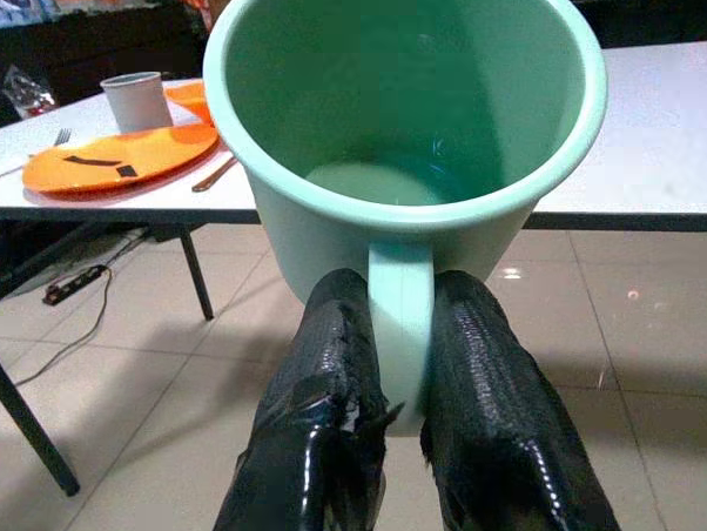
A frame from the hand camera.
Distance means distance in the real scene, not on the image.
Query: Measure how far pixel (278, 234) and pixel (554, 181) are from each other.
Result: 5.7 cm.
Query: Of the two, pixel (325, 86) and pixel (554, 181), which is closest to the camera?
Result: Pixel (554, 181).
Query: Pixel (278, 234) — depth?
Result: 10.6 cm.
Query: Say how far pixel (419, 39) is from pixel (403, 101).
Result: 2.4 cm.
